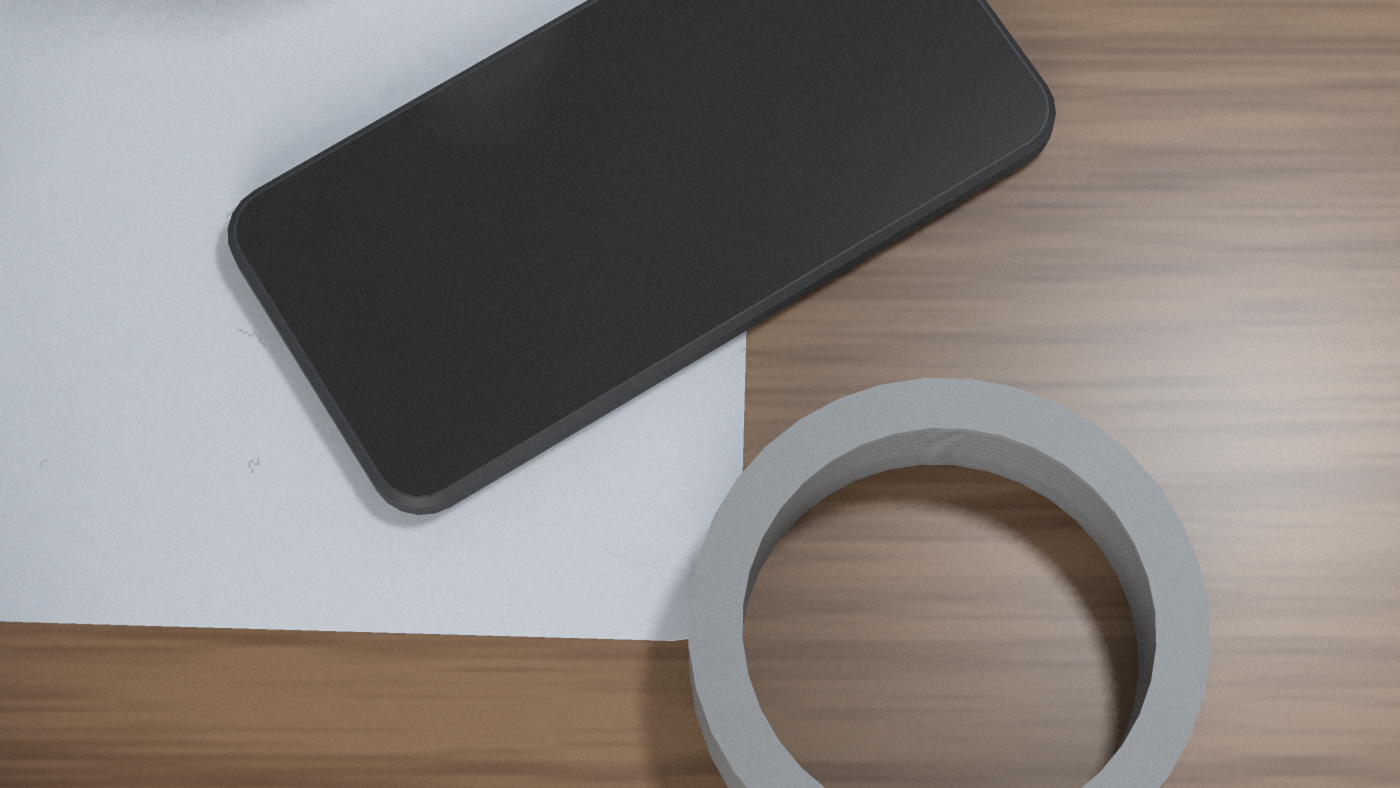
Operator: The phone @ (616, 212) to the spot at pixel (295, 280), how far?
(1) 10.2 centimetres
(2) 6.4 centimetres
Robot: 2
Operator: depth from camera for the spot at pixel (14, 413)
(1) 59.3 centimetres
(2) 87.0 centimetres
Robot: 1
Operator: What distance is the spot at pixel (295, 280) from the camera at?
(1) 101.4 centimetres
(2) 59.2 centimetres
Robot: 2
